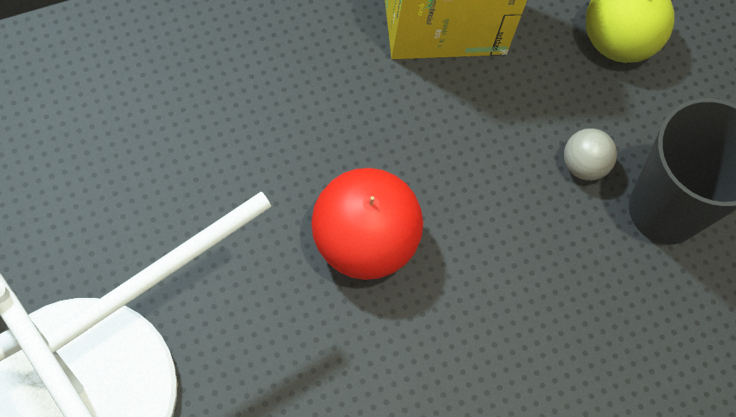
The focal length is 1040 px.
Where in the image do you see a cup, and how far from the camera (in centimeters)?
(695, 166), 78.8 centimeters

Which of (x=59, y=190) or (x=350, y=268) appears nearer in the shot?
(x=350, y=268)

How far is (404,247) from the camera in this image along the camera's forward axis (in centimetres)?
71.9

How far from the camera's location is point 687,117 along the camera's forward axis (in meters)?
0.738

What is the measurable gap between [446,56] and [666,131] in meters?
0.194

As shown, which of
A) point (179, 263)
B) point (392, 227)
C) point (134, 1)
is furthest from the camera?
point (134, 1)

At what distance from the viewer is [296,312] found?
75.3 cm

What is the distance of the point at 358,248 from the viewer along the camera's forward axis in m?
0.709

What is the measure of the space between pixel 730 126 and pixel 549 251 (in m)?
0.158

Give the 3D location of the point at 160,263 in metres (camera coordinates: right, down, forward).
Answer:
(-0.124, 0.033, 0.620)

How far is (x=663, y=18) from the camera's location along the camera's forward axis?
2.645 ft

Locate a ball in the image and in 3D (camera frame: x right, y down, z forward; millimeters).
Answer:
[590, 154], at (166, -41, 778)

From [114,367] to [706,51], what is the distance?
0.536 m

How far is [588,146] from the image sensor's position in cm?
77.9

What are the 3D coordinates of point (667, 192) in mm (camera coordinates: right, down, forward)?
(206, -11, 716)

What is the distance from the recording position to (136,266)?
75.7 cm

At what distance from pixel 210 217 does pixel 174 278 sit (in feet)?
0.175

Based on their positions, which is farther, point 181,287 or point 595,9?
point 595,9

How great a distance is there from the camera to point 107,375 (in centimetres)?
71.1
